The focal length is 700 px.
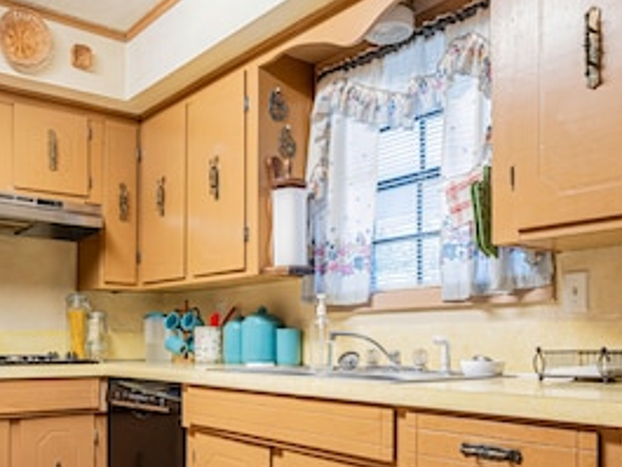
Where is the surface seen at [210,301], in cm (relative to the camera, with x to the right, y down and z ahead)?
(-50, 34, 338)

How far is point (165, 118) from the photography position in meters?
3.30

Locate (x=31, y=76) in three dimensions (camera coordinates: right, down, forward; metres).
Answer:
(-1.22, -0.67, 3.05)

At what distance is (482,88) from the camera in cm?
227

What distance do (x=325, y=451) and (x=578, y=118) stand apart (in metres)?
1.02

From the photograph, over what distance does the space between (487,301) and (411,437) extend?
72cm

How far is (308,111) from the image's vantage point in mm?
2901

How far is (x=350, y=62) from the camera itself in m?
2.78

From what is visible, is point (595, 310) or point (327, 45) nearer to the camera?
point (595, 310)

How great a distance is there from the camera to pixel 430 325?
7.83 ft

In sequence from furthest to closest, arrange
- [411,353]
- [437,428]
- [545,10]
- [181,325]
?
[181,325], [411,353], [545,10], [437,428]

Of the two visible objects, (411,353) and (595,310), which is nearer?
(595,310)

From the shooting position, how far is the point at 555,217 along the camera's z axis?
176cm

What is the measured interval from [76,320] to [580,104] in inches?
98.9

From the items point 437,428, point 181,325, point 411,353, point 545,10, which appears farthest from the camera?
point 181,325

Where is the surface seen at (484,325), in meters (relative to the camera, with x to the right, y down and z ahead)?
(0.53, 0.29, 2.22)

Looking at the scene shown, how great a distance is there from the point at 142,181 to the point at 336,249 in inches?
48.6

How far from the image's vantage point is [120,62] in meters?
3.35

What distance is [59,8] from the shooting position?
3133 millimetres

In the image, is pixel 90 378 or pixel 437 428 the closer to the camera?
pixel 437 428

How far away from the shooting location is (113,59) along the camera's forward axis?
3.33 metres

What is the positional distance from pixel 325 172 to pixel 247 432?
114 centimetres

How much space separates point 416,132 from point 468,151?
326 mm
